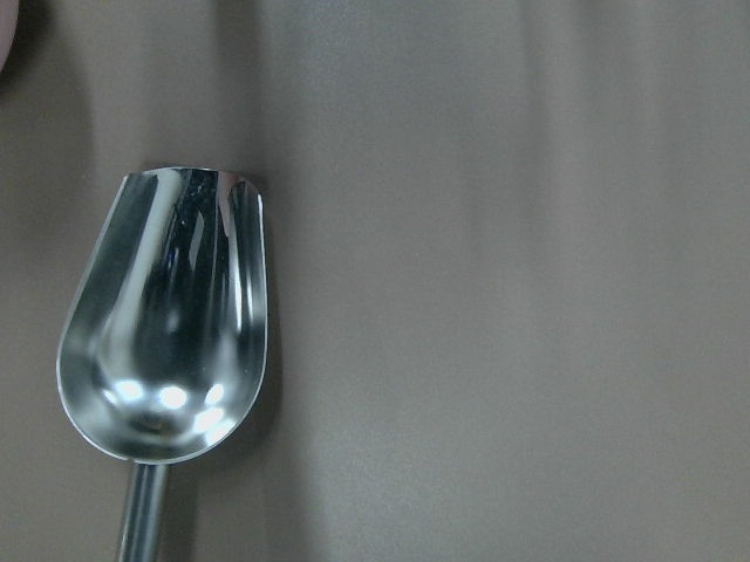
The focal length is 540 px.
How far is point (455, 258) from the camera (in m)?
0.30
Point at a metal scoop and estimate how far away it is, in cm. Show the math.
Position in the image: (162, 350)
Opposite edges: (64, 330), (256, 394)
Size in the image = √((256 − 64)² + (394 − 330)²) = 202 px
Actual size ≈ 9.6 cm
Depth = focal length × actual size ÷ size in the image = 540 × 9.6 ÷ 202 = 25.7 cm
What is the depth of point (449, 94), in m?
0.29
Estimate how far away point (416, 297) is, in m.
0.30
